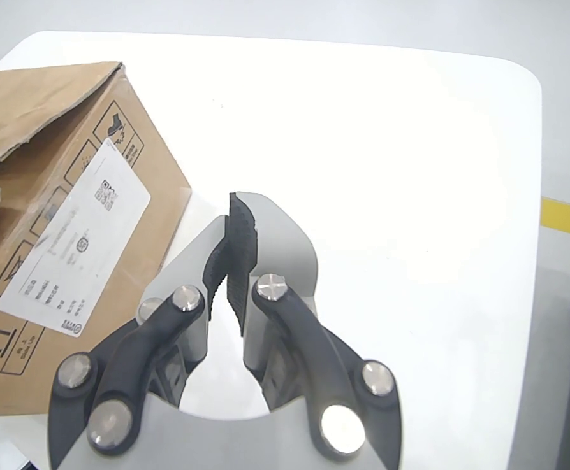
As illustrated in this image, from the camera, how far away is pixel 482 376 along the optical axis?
242mm

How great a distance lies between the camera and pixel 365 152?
0.342 m

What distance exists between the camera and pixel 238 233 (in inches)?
4.32

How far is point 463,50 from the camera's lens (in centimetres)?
129.8

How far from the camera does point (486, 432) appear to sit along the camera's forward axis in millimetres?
226

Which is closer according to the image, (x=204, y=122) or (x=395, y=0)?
(x=204, y=122)

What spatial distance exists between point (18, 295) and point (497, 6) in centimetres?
200.6

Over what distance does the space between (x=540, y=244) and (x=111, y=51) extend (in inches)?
46.35

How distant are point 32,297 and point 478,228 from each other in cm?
34.6

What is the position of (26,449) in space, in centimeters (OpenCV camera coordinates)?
(-21.7, 18.5, 22.2)

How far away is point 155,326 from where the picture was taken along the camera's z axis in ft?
0.241

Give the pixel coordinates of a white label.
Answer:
(73, 241)

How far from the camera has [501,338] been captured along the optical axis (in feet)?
0.825

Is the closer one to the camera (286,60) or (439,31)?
(286,60)

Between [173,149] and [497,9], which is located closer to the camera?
[173,149]

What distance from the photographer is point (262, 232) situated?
100 mm

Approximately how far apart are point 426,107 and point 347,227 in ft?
0.592

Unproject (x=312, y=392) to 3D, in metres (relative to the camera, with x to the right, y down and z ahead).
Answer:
(0.005, 0.033, 0.067)
